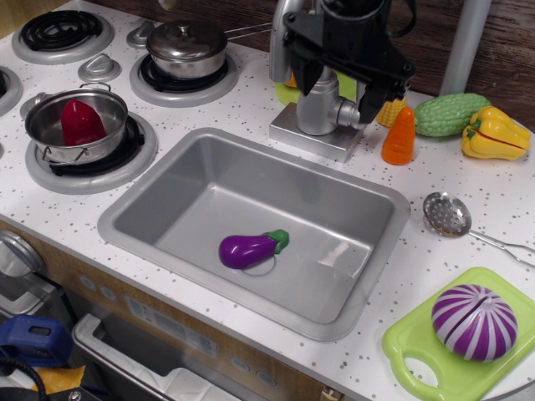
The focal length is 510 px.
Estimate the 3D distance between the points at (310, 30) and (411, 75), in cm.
7.7
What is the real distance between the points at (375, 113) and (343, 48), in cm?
5.9
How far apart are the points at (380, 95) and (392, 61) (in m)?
0.024
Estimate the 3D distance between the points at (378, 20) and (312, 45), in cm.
5.5
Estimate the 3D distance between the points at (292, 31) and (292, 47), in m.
0.012
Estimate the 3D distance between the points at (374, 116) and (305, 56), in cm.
6.8
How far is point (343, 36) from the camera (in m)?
0.326
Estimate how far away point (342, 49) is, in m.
0.338
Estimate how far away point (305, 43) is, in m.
0.367
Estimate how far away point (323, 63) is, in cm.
37.4
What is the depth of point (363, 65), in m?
0.341
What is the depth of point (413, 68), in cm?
33.8
